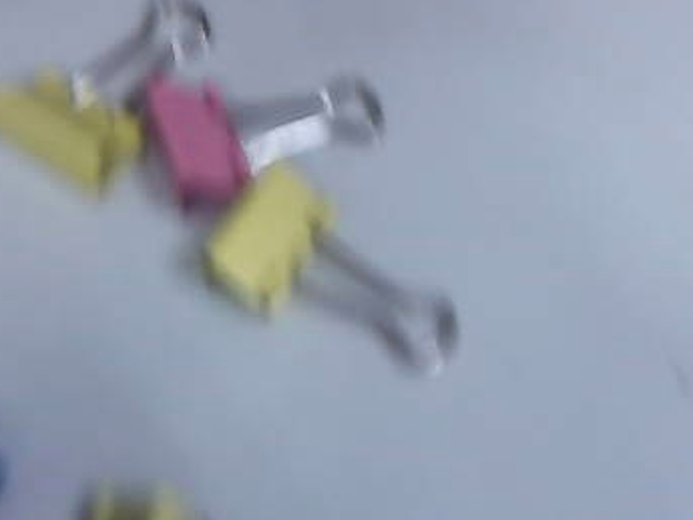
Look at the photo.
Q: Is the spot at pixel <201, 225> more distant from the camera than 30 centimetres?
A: Nope
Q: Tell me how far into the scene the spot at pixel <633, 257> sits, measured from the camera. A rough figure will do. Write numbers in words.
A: Eighteen centimetres
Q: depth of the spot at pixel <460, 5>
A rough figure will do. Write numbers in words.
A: Twenty-one centimetres
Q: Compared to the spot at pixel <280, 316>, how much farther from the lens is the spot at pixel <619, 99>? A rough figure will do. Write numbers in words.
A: Three centimetres
